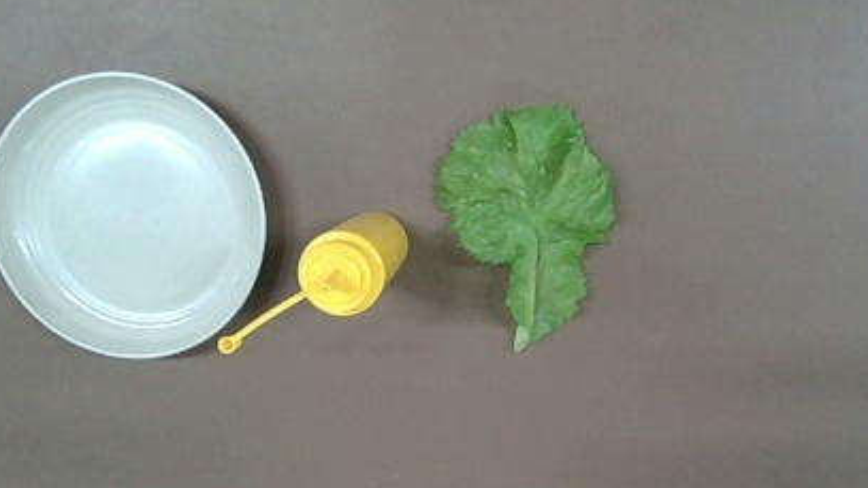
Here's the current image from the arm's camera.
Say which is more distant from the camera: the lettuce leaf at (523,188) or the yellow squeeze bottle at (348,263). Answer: That would be the lettuce leaf.
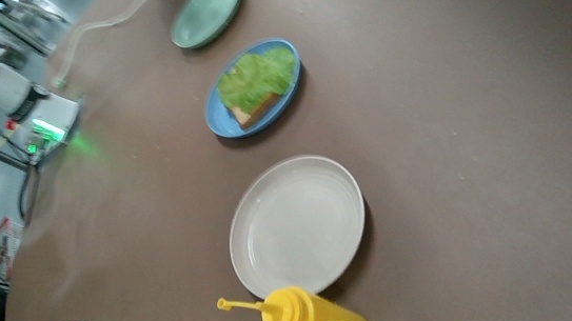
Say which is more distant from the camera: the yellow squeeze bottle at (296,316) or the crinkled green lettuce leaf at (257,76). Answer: That would be the crinkled green lettuce leaf.
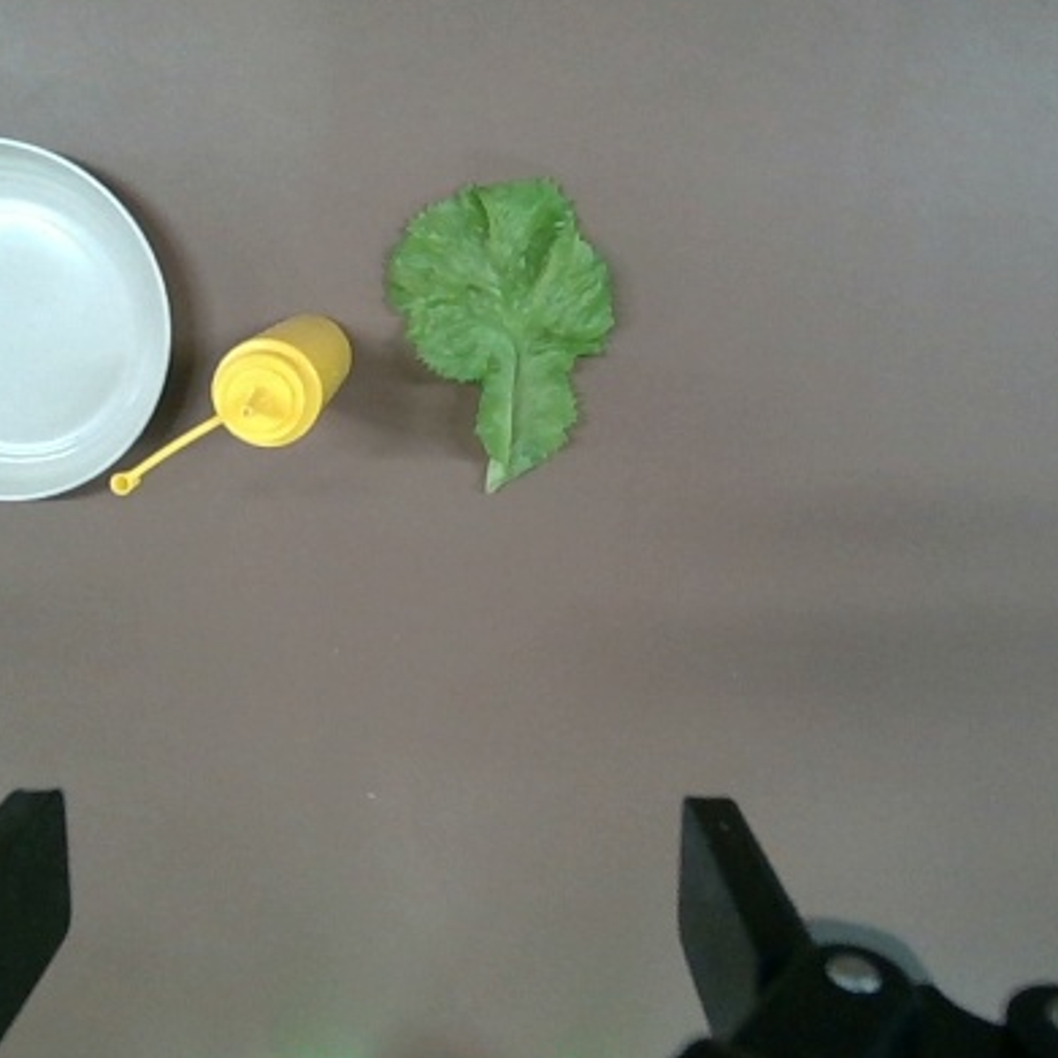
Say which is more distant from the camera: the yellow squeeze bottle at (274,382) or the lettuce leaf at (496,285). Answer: That would be the lettuce leaf.
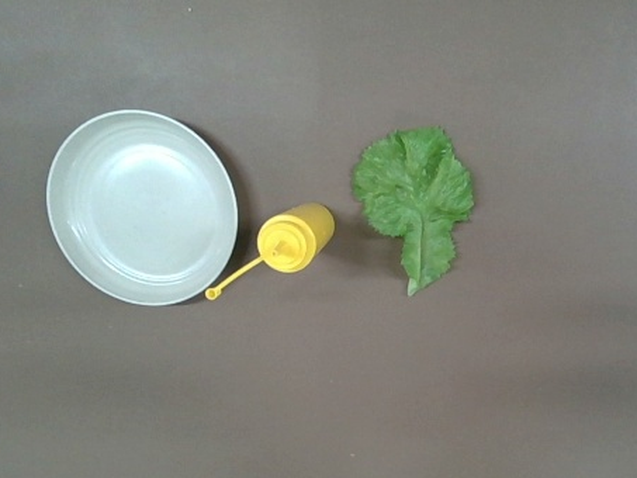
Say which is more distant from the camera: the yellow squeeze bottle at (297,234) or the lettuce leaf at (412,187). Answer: That would be the lettuce leaf.
